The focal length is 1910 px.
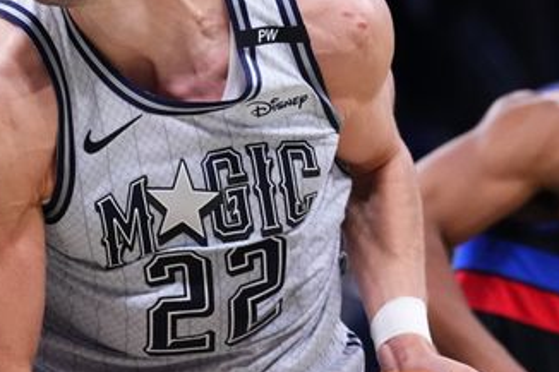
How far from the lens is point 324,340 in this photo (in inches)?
162

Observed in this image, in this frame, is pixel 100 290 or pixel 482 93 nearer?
pixel 100 290

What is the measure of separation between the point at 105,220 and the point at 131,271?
0.43 ft

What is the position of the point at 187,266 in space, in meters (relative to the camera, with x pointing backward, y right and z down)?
(-3.79, -0.18, 0.16)

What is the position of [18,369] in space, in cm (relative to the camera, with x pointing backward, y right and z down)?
(-360, -50, 35)

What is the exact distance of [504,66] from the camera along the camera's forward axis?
1906 cm

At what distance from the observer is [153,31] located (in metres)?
3.77

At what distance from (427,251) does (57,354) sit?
1.27 m

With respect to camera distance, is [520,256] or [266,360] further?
[520,256]

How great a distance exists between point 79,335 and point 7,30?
2.18 feet

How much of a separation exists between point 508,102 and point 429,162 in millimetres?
284

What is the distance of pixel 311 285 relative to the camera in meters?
4.04

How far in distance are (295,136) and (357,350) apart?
0.62 meters

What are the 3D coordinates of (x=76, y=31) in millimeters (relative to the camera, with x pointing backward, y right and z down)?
(-3724, -398, -303)

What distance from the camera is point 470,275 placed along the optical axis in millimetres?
5316

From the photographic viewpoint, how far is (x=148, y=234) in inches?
147

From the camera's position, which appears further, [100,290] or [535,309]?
[535,309]

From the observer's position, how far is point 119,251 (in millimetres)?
3730

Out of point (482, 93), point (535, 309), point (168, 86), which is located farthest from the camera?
point (482, 93)

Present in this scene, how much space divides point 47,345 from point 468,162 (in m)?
1.50

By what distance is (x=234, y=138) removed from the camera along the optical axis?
12.4ft

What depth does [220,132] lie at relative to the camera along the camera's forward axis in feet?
12.4

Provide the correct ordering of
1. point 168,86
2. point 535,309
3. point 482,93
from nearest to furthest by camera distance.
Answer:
point 168,86 < point 535,309 < point 482,93
